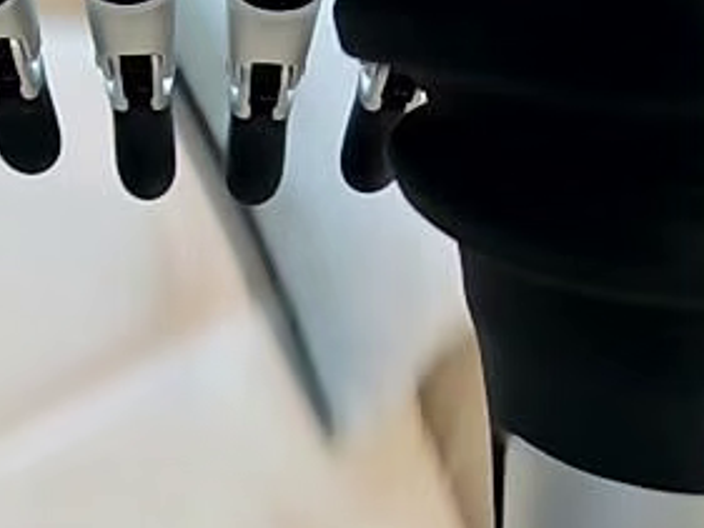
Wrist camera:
I'd like the distance from the camera to pixel (214, 426). A rough figure will do. roughly 441 millimetres
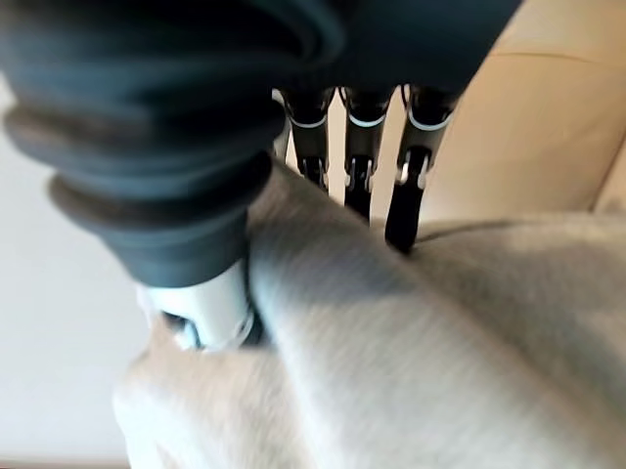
I'd like the distance from the camera to pixel (323, 149). A rough figure will do. roughly 149 millimetres
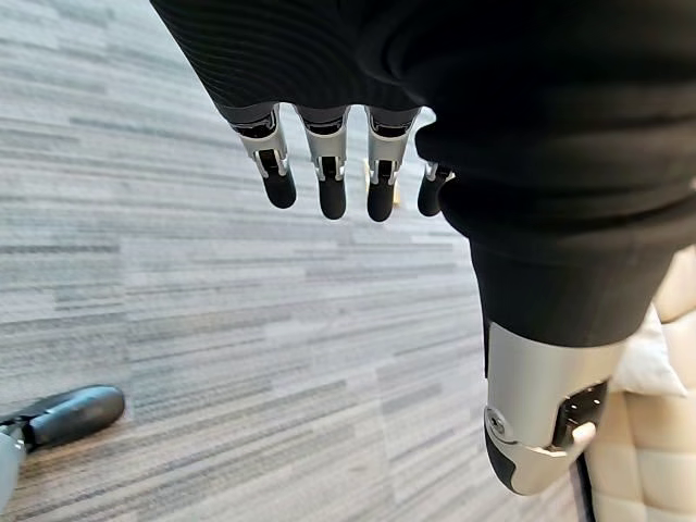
I'd like the distance from the camera to pixel (131, 72). A rough figure will do. roughly 579 millimetres
